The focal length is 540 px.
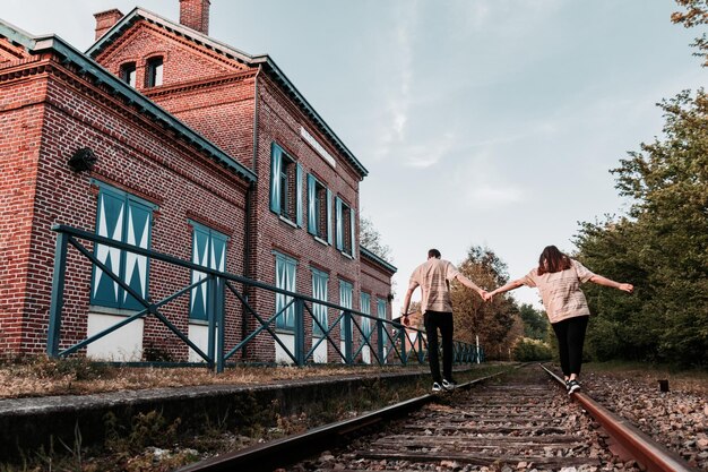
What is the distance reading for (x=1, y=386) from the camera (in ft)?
12.2

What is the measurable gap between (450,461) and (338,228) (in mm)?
17114

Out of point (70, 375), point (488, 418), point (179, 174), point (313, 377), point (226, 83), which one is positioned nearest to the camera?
point (70, 375)

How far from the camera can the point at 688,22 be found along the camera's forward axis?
441 inches

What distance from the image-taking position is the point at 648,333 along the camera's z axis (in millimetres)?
15969

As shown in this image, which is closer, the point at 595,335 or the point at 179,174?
the point at 179,174

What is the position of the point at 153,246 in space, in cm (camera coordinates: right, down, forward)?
(-384, 19, 1030)

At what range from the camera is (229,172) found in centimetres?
1296

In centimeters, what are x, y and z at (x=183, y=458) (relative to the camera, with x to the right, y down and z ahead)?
(-93, 122, 296)

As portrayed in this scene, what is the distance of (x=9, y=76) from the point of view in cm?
840

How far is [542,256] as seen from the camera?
6.53 meters

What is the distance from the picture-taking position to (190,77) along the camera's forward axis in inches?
615

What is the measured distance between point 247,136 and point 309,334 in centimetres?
599

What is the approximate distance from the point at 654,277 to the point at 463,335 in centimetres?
2831

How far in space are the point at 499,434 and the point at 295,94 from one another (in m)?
13.7

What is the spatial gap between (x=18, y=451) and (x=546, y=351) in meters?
59.3

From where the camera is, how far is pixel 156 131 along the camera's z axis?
1070cm

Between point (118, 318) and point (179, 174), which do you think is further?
point (179, 174)

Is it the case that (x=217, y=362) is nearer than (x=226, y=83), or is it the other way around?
(x=217, y=362)

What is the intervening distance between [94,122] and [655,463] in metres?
9.28

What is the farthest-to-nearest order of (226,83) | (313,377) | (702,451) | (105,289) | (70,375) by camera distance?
(226,83)
(105,289)
(313,377)
(70,375)
(702,451)

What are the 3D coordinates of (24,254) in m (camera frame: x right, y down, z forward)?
(-4.73, 0.26, 7.73)

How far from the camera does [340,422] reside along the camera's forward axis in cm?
391
